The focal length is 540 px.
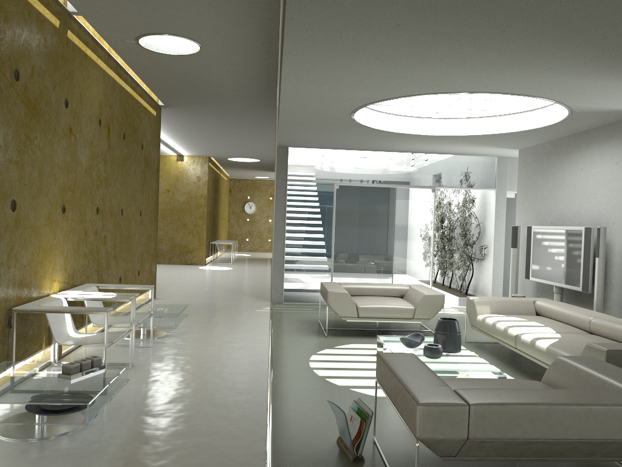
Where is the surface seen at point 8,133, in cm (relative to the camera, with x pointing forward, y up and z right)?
(402, 75, -226)

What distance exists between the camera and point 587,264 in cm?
633

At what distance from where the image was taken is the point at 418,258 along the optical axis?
9.45 metres

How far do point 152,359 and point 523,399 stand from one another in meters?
3.79

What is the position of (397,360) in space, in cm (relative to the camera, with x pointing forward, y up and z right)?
(329, -77, 53)

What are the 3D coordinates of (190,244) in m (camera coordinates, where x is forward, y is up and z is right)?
(16.25, -0.34, -3.64)

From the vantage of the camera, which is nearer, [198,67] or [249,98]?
[198,67]

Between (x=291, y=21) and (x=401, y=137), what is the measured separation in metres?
4.61

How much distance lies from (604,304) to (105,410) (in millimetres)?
5544

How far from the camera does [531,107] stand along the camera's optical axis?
22.5 ft

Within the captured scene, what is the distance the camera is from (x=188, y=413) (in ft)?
12.7

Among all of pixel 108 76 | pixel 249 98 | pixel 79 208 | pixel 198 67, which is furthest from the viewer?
pixel 249 98

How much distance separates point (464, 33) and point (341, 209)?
19.1 feet

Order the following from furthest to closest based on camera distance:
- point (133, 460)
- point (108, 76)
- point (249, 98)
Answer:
point (249, 98), point (108, 76), point (133, 460)

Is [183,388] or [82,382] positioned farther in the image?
[183,388]

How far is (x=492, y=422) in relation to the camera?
2.53 metres

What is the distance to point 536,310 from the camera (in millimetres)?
6319

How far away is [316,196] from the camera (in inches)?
368

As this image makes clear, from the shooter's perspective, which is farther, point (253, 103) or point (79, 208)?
point (253, 103)

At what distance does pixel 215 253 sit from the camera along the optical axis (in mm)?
18818

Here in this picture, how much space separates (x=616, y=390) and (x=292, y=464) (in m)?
1.81

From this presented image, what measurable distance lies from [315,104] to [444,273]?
6433 millimetres

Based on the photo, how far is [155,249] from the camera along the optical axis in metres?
9.28
